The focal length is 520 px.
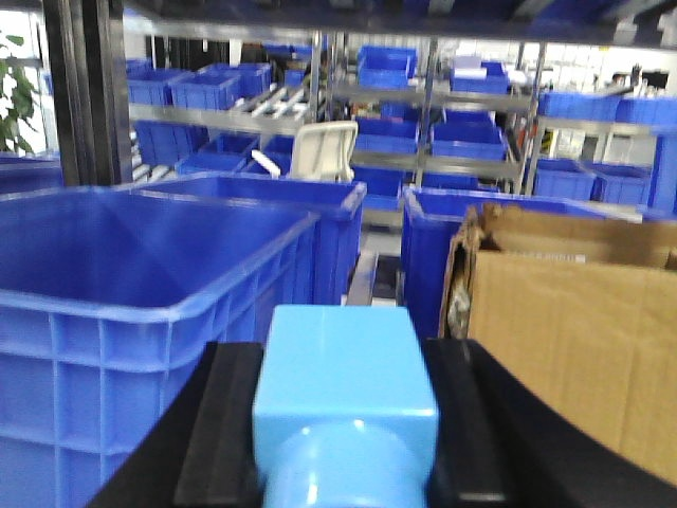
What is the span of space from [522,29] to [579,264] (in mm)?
731

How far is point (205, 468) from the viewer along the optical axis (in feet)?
0.249

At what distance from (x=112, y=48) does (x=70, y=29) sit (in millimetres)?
74

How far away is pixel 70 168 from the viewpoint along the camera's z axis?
94.5cm

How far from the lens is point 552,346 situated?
0.357m

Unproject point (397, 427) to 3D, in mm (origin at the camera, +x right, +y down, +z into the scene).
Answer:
(9, 31, 86)

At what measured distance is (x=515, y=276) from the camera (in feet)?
1.169

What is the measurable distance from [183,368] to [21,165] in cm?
77.8

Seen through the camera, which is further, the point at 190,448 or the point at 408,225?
the point at 408,225

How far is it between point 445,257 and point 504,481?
2.025ft

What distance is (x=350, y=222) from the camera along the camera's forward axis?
75.1 centimetres

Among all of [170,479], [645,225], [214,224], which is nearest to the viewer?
[170,479]

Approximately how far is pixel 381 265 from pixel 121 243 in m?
0.578

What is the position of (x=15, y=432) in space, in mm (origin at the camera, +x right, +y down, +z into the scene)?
(-177, 106, 285)

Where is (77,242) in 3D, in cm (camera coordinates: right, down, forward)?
(-33.0, 0.7, 65.9)

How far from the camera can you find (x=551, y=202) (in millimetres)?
945

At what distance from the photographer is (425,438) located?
8.6cm

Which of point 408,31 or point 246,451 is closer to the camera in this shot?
point 246,451

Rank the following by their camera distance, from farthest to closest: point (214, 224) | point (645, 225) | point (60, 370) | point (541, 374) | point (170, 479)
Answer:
point (214, 224) > point (645, 225) > point (541, 374) > point (60, 370) > point (170, 479)

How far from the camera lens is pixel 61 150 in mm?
905

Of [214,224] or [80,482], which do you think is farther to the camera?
[214,224]

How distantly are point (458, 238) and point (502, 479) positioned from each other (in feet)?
1.032

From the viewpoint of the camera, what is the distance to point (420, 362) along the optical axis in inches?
3.92
